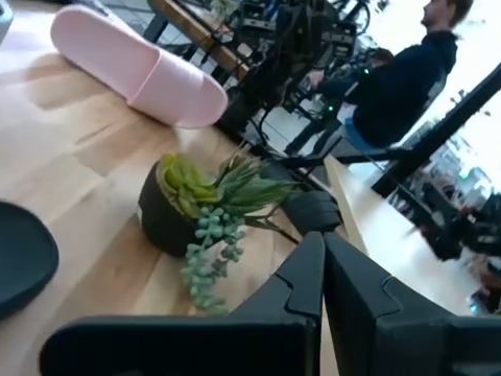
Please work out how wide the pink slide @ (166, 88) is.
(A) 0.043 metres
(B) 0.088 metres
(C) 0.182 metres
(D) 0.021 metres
B
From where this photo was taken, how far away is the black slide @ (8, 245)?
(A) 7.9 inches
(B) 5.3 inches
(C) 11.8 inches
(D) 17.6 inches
A
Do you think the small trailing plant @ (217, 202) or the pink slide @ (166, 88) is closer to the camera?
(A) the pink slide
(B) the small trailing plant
B
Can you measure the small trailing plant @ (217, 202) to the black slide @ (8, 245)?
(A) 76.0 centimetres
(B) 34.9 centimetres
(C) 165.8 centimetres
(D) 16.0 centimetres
D
